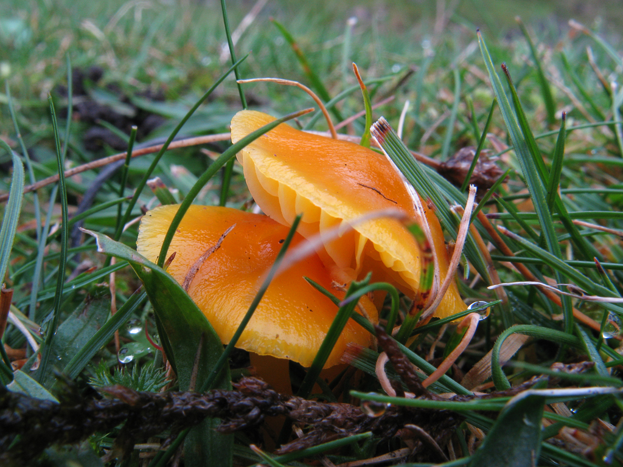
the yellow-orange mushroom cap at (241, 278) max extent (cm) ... 3
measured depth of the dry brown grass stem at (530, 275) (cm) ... 8
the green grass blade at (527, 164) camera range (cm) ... 7
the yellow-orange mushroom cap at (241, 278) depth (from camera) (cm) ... 6
